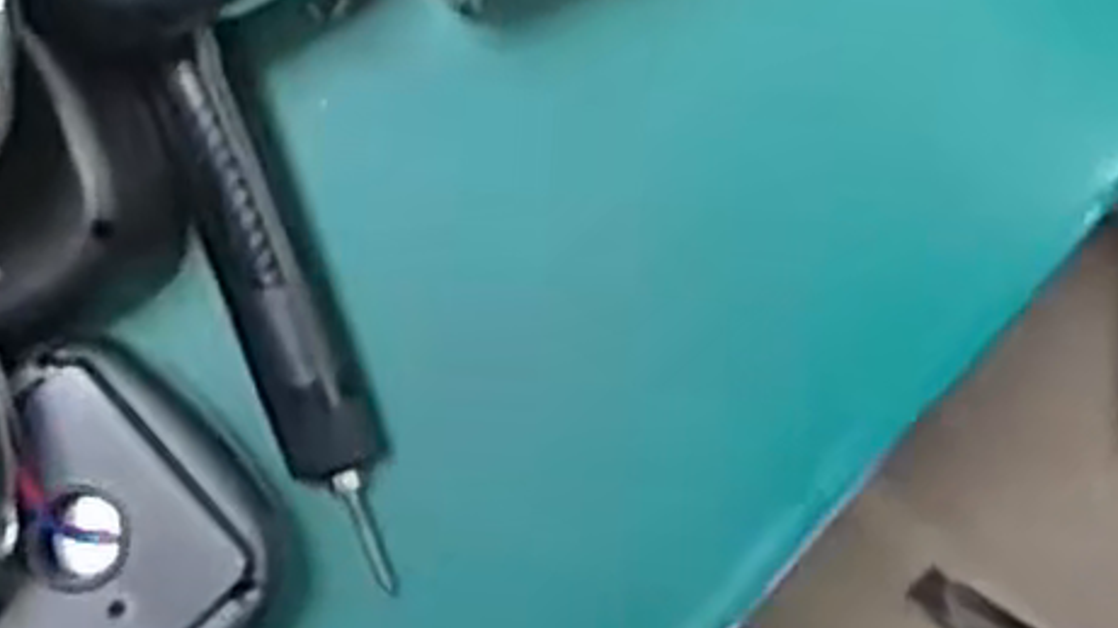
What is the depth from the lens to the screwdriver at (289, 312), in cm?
56.3
